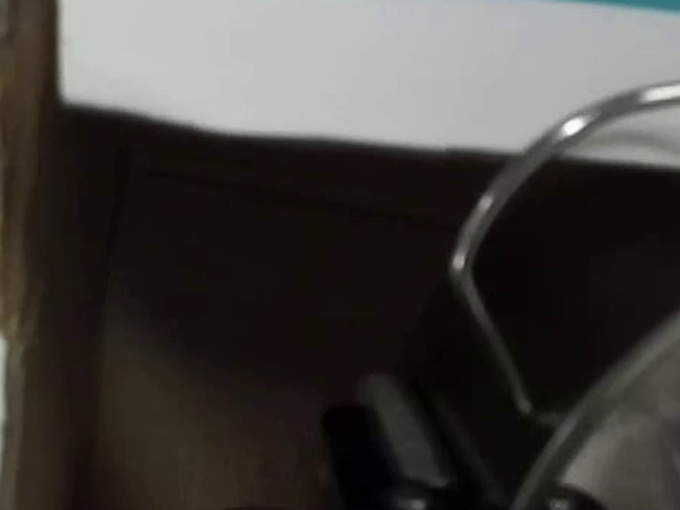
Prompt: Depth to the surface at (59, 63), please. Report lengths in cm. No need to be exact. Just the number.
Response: 29

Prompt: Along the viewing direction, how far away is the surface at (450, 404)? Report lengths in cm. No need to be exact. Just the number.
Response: 16

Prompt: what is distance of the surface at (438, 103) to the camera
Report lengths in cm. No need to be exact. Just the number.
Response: 31

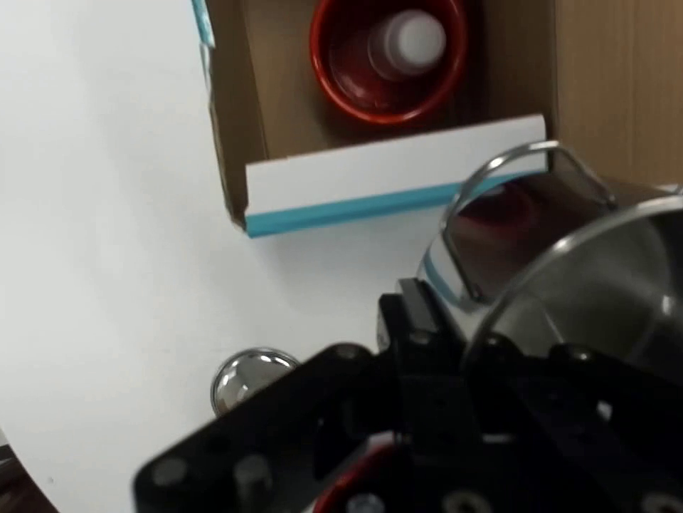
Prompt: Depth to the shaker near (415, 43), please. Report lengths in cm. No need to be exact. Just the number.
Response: 31

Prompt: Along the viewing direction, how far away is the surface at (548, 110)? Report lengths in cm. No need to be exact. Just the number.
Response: 23

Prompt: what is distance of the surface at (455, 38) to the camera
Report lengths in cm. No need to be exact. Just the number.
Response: 32

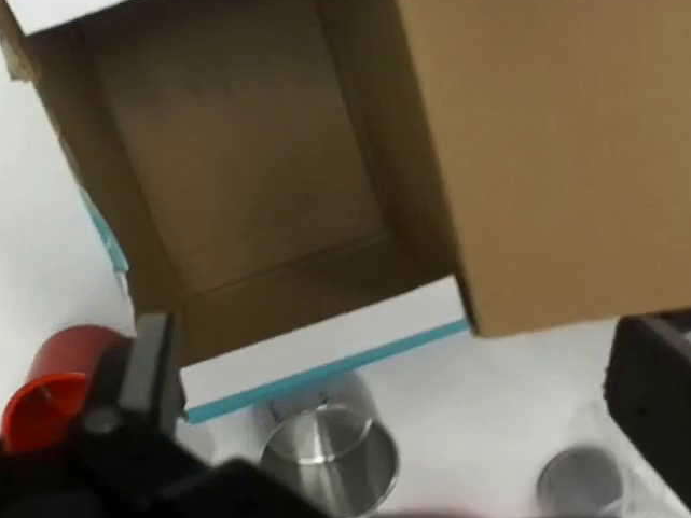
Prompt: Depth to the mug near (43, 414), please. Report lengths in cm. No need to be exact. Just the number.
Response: 51

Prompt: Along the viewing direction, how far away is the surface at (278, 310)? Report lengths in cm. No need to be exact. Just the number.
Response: 43

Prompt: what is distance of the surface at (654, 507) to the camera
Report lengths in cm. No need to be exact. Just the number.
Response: 57

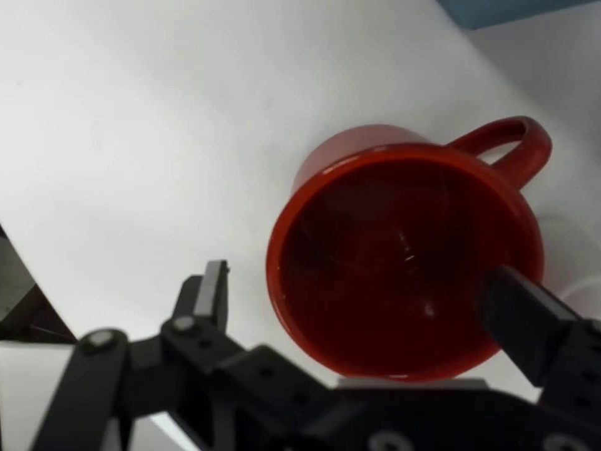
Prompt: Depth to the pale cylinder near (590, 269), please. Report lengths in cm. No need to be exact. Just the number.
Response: 19

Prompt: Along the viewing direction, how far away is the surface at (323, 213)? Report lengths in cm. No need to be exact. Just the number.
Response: 23

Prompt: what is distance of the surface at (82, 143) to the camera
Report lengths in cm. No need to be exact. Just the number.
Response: 23

